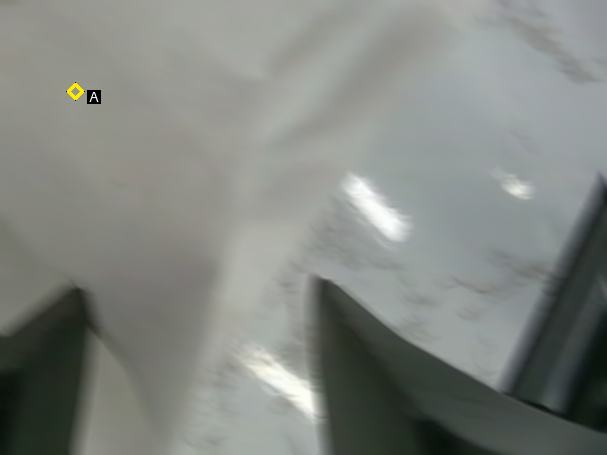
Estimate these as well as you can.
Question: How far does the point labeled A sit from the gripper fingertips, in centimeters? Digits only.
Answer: 6.6

